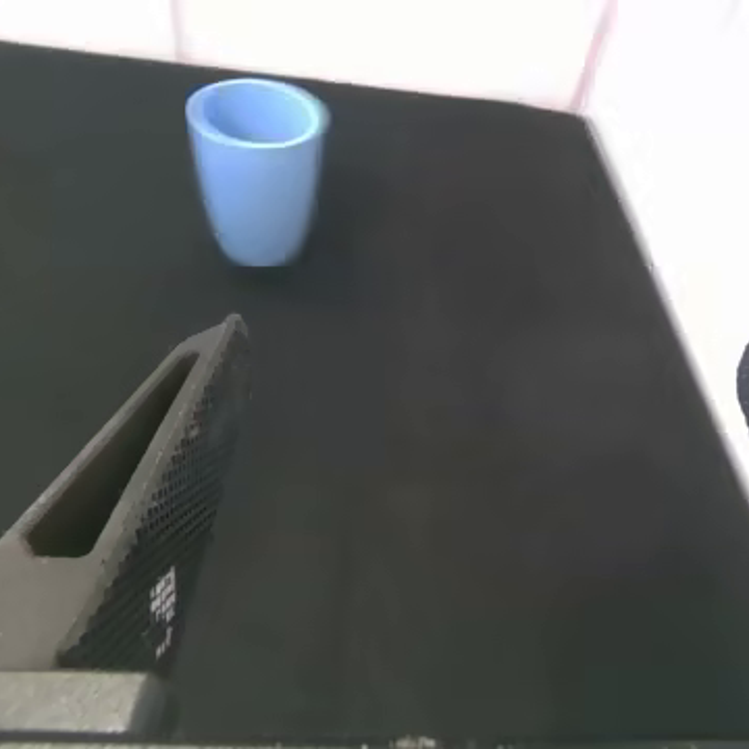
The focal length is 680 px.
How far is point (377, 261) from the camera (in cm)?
49.4
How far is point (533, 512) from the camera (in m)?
0.38
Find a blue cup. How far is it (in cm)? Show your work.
Pixel: (259, 121)
Endpoints: (256, 80), (256, 265)
Span in the image = 265 - 80 = 185 px
Actual span: about 11.8 cm
Distance from the camera = focal length * actual span / span in the image = 680 * 11.8 / 185 = 43.4 cm
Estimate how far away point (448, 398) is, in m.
0.42
